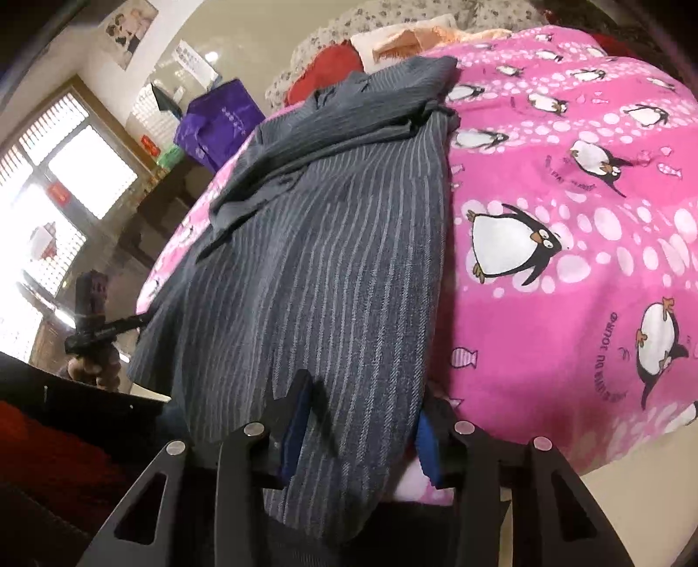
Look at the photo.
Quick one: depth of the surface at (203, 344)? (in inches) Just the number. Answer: 7.3
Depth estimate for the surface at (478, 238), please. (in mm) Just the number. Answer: 131
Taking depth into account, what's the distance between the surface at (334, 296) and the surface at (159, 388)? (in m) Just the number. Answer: 0.223
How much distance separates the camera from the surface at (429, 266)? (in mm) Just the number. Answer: 119
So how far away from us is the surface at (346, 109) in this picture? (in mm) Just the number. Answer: 257
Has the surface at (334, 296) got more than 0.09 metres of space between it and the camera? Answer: Yes.
